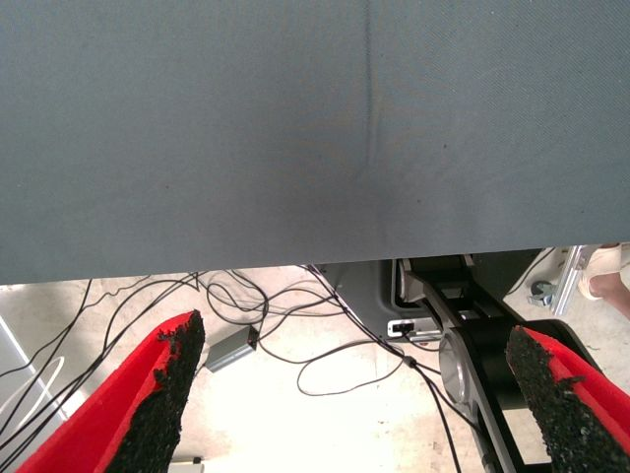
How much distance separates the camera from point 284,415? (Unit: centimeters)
169.1 centimeters.
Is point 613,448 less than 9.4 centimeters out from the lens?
Yes.
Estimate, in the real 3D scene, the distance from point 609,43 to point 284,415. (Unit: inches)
69.2 inches.
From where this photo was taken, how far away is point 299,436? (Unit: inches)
69.6 inches.
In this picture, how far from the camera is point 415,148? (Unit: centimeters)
22.9 centimeters.
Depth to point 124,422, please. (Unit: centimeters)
6.2 centimeters.
